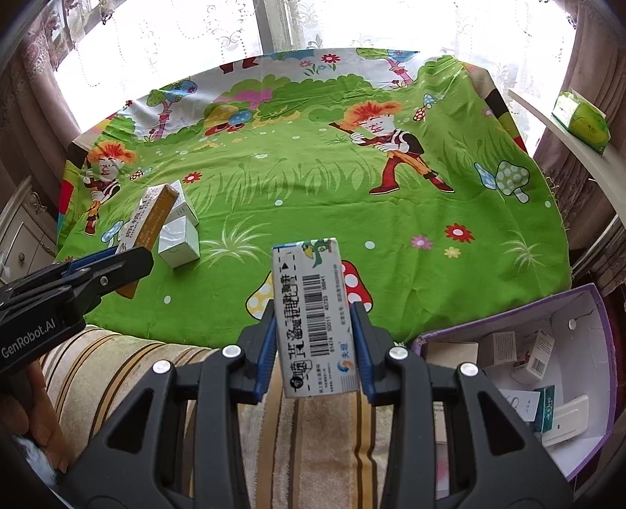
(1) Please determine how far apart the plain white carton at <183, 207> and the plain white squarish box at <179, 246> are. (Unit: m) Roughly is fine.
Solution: 0.06m
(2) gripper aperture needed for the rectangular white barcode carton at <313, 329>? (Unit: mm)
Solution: 32mm
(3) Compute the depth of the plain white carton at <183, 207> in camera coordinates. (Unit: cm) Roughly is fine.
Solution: 26cm
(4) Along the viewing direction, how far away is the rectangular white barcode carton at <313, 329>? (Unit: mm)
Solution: 98mm
